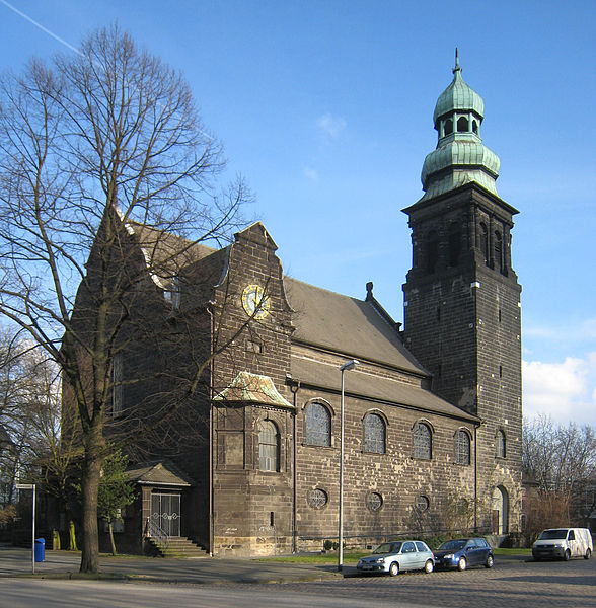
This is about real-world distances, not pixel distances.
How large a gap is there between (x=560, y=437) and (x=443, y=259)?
4147cm

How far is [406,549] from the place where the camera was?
25000 mm

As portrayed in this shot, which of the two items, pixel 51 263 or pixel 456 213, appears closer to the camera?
pixel 51 263

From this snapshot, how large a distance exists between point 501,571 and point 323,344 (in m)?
14.7

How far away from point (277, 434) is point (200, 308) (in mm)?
6523

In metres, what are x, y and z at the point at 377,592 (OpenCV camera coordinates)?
(2.00, 7.24, 18.27)

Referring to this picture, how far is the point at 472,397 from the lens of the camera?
44000 mm

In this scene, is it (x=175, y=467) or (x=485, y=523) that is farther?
(x=485, y=523)

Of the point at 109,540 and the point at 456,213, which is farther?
the point at 456,213

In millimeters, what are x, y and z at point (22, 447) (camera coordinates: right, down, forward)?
(-12076, 6294, 31922)

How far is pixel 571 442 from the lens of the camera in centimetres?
7944

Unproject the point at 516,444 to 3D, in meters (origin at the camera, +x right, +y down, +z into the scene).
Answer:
(14.08, 9.05, 46.91)

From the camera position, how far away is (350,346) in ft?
133

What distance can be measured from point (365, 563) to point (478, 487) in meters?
21.3

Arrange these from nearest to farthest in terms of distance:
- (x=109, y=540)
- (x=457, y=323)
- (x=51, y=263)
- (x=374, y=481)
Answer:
(x=51, y=263) → (x=109, y=540) → (x=374, y=481) → (x=457, y=323)

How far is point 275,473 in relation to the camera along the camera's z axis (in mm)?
30672

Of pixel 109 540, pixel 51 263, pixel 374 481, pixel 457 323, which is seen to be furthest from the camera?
pixel 457 323

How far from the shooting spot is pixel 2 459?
3869 centimetres

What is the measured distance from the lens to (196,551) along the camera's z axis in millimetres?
28422

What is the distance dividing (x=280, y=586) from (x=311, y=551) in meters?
12.1

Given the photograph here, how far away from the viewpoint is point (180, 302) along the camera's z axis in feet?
93.2

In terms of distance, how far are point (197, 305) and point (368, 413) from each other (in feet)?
38.5

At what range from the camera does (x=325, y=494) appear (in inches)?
1339
